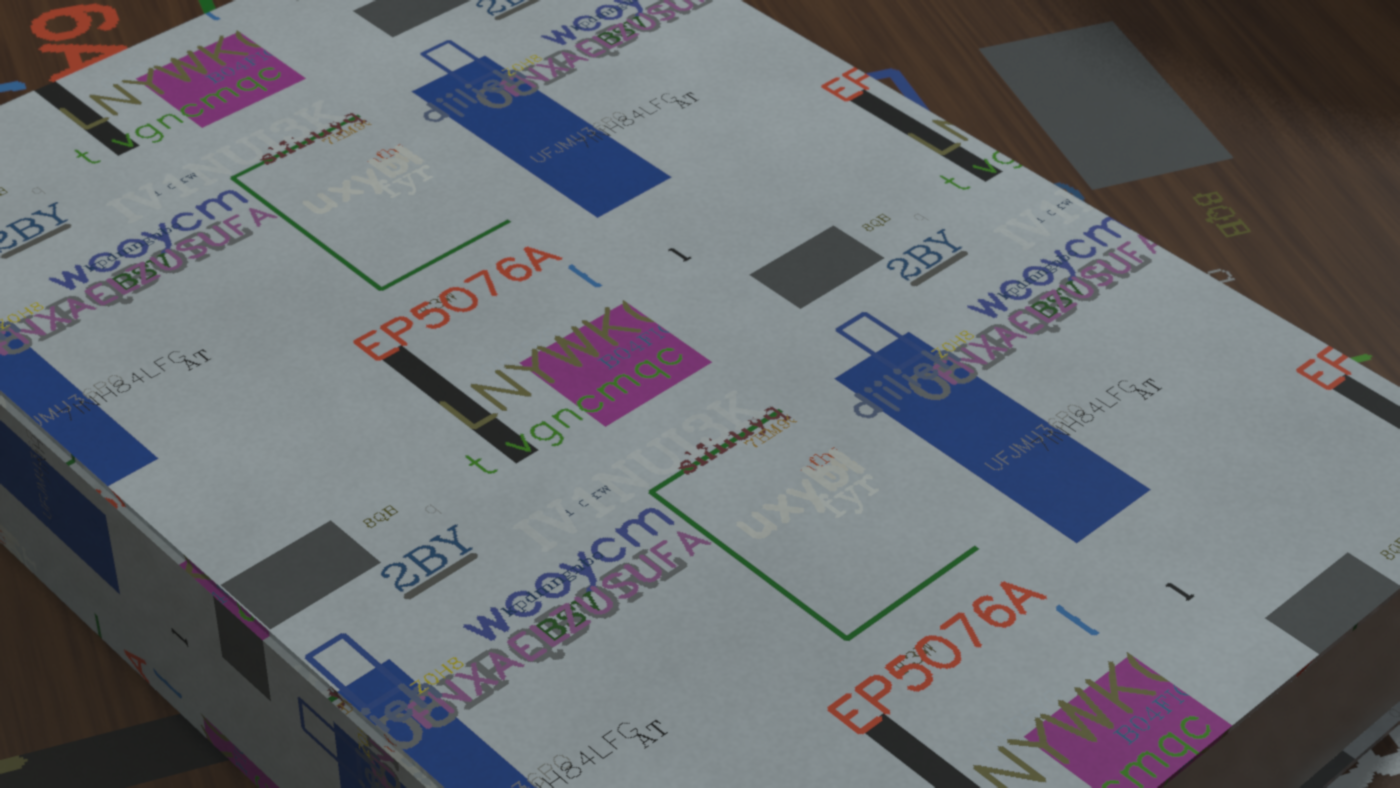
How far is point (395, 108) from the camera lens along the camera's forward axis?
1.299 ft

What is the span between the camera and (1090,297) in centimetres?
36.5

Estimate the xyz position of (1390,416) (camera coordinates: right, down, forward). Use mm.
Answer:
(90, 3, 347)

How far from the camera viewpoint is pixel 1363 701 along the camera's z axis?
342 mm

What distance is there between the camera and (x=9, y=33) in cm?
46.8

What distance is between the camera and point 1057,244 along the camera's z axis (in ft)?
1.227

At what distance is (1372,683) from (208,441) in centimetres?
15.3

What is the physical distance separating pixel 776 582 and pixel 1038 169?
0.142 metres

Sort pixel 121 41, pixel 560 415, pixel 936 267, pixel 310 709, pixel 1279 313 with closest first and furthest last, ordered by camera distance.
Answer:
pixel 310 709 → pixel 560 415 → pixel 936 267 → pixel 1279 313 → pixel 121 41

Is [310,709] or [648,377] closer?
[310,709]

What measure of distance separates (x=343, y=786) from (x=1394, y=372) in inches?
7.06

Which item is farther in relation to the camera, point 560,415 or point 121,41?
point 121,41

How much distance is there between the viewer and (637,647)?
12.37 inches

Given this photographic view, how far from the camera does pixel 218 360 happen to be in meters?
0.352

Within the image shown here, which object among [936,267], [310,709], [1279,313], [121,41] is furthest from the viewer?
[121,41]

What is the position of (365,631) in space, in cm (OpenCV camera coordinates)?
(-4.0, 2.8, 31.6)

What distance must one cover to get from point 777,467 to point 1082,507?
0.039 meters

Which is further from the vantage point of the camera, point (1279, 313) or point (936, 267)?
point (1279, 313)

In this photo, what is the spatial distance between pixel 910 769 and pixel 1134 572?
4.3 cm

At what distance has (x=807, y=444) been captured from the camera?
1.121 feet

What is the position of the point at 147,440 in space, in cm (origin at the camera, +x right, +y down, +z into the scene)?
(-7.1, 0.6, 34.0)

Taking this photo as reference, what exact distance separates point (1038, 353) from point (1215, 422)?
0.084 feet

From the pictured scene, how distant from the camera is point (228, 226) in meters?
0.374
